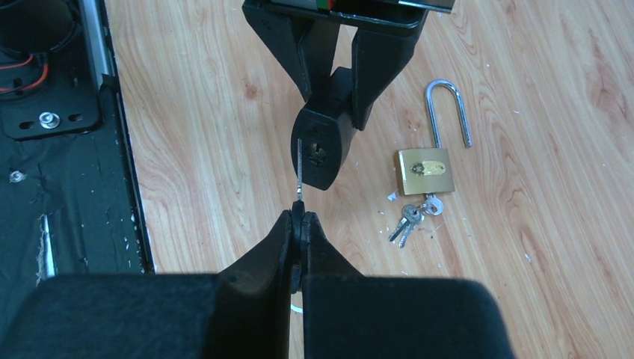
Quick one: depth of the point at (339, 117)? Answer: Roughly 15.5 cm.
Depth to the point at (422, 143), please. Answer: Roughly 33.9 cm.
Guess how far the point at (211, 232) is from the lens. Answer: Roughly 28.1 cm.
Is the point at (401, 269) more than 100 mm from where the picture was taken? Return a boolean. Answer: True
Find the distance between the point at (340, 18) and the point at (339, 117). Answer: Roughly 5.0 cm.
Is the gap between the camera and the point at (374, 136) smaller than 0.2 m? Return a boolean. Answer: False
